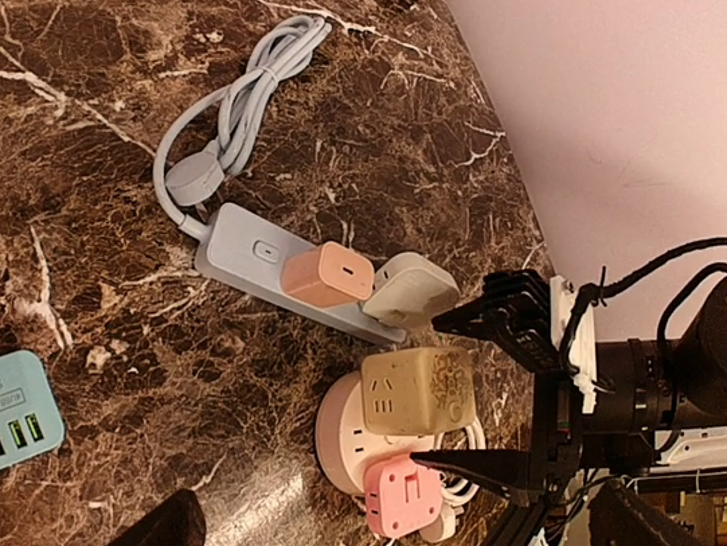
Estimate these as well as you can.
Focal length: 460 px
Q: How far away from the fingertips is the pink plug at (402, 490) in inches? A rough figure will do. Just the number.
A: 9
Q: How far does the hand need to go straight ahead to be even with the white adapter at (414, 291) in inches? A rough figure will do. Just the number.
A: 9
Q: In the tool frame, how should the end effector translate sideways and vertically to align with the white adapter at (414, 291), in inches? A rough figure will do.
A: right by 1 and down by 2
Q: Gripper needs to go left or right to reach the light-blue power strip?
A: left
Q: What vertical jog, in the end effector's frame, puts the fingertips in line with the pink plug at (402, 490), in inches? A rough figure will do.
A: down by 7
